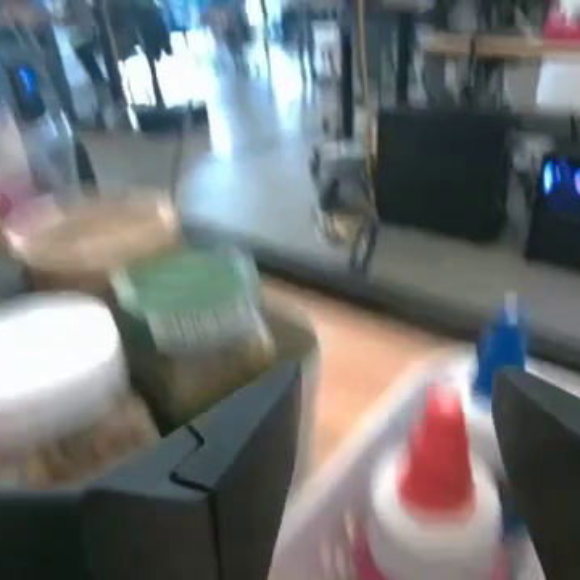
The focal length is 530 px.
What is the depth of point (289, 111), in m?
4.538
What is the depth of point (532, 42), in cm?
247.9
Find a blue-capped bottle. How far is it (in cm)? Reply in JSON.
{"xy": [501, 342], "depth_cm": 12.8}
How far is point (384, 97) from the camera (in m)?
3.077
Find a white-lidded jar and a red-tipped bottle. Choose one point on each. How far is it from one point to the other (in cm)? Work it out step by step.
White-lidded jar: at (24, 387), depth: about 11.8 cm
Red-tipped bottle: at (434, 468), depth: about 10.1 cm
Difference across the image: about 9.1 cm
Depth difference = 11.8 - 10.1 = 1.7 cm
Straight-line distance = sqrt(difference across the image^2 + depth difference^2) = sqrt(9.1^2 + 1.7^2) = 9.3 cm
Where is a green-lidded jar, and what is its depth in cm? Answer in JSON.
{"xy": [186, 314], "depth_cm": 15.0}
